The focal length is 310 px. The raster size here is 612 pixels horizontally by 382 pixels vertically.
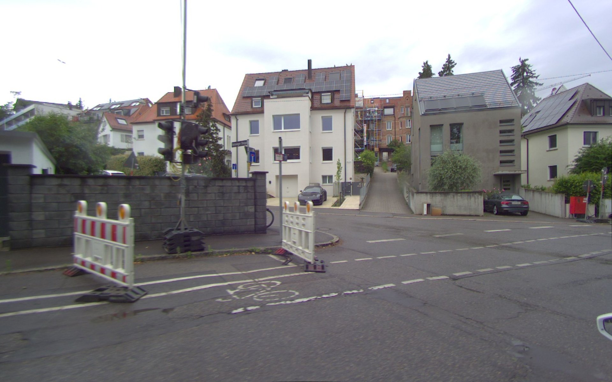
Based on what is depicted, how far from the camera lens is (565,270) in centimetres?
636

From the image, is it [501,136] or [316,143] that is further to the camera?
[316,143]

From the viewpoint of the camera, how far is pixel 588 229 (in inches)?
496

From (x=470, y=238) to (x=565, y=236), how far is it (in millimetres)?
3837

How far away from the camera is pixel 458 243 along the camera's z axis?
30.8 ft

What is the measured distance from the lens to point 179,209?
24.8ft

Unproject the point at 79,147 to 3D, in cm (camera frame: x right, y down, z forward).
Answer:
(-1017, -197, 1394)

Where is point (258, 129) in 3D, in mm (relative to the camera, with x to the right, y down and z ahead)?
(-5239, -6444, 32849)

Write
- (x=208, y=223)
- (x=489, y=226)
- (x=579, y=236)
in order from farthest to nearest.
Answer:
(x=489, y=226)
(x=579, y=236)
(x=208, y=223)

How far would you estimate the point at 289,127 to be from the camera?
31051 millimetres

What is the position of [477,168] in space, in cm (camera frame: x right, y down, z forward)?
(1252, -174, 2325)

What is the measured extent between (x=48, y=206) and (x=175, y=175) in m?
3.07

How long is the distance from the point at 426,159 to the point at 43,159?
26.3 m

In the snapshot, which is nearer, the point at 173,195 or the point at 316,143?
the point at 173,195

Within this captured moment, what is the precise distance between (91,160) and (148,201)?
8.98m

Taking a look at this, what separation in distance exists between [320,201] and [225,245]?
1665 centimetres

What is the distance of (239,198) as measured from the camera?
9915mm

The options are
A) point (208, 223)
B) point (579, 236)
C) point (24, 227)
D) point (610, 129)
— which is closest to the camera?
point (24, 227)

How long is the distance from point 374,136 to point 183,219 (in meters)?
59.6

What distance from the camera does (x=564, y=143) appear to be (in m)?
30.6

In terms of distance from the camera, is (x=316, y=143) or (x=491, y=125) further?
(x=316, y=143)

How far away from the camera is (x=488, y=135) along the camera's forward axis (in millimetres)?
26713

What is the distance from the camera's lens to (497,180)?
26.6 m
